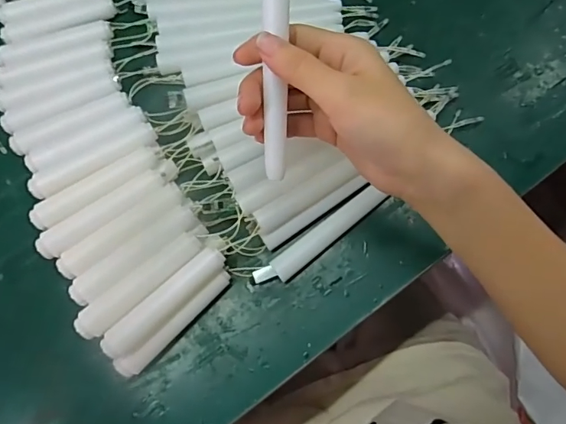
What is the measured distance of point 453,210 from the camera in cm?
24.6

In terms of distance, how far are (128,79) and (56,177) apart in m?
0.096

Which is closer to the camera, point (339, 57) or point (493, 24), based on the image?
point (339, 57)

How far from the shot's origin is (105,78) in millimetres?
371

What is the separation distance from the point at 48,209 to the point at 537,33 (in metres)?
0.395

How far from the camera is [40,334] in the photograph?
1.135 feet

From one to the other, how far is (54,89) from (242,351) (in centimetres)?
24.8

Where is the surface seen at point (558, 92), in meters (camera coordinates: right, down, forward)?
(0.213, -0.093, 0.338)

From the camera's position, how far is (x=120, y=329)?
0.994ft

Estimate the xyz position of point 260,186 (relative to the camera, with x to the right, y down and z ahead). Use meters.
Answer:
(-0.015, -0.018, 0.323)

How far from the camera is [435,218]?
25.5cm

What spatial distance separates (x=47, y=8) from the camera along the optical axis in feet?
1.283

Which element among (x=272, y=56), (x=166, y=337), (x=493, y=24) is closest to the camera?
(x=272, y=56)

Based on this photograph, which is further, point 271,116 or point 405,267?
point 405,267

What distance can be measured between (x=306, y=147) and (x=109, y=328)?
0.563ft

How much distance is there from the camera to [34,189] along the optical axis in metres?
0.333

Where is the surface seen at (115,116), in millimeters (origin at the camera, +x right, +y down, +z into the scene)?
(-125, -73, 357)

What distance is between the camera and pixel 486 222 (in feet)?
0.814

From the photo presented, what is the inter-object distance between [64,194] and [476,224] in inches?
10.63

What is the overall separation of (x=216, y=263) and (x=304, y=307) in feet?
0.222

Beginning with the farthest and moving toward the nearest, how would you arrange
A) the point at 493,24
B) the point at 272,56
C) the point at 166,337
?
the point at 493,24 → the point at 166,337 → the point at 272,56

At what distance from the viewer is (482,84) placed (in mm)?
350

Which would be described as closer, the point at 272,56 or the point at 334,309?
the point at 272,56
